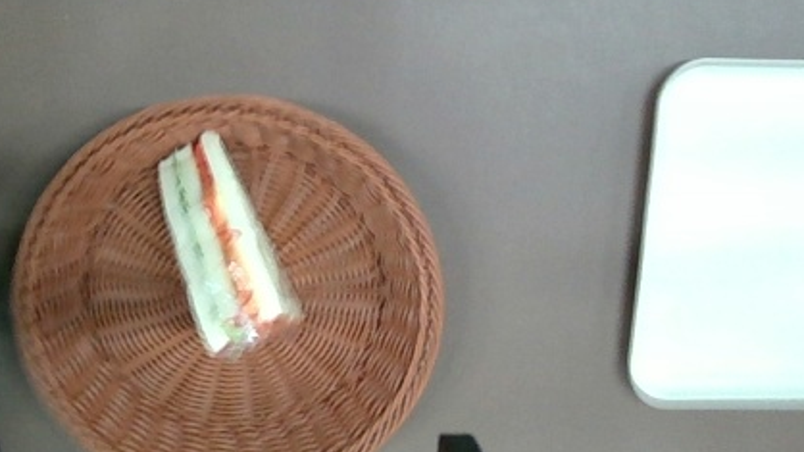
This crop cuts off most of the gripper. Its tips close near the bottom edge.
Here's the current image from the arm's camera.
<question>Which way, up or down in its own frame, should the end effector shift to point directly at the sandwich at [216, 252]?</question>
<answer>In gripper coordinates, pointing straight at the sandwich at [216, 252] requires the gripper to move down.</answer>
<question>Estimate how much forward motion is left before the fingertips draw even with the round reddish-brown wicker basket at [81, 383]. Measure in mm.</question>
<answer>360 millimeters ahead.</answer>
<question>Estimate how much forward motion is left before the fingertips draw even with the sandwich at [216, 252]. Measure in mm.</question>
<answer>291 millimeters ahead.</answer>
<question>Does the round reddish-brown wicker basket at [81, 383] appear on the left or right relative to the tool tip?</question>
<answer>Left for the round reddish-brown wicker basket at [81, 383].</answer>
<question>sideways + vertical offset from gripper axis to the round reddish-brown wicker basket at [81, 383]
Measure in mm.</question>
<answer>The alignment correction needed for the round reddish-brown wicker basket at [81, 383] in the tool frame is 157 millimeters left and 142 millimeters down.</answer>
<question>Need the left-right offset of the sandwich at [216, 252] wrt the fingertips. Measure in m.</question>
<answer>0.047 meters left to line up with the sandwich at [216, 252].</answer>
